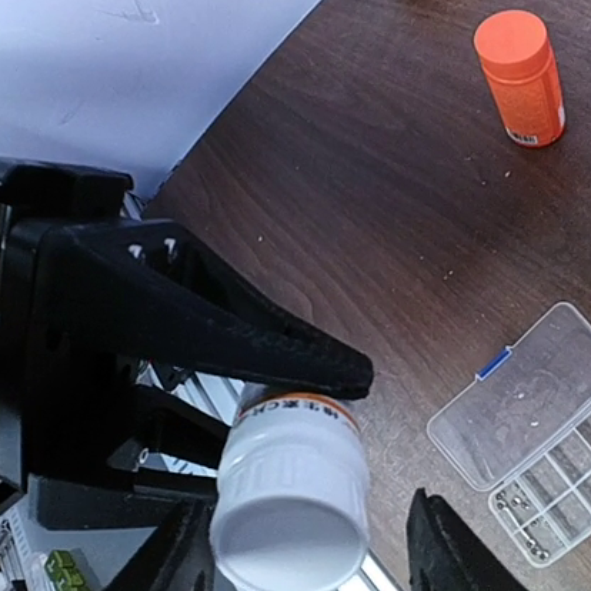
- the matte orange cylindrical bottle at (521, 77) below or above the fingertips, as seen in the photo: above
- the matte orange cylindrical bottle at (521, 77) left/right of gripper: right
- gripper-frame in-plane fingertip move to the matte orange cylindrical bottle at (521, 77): 14.3 cm to the right, then 8.5 cm up
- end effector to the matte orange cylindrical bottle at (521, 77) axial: 24.7 cm
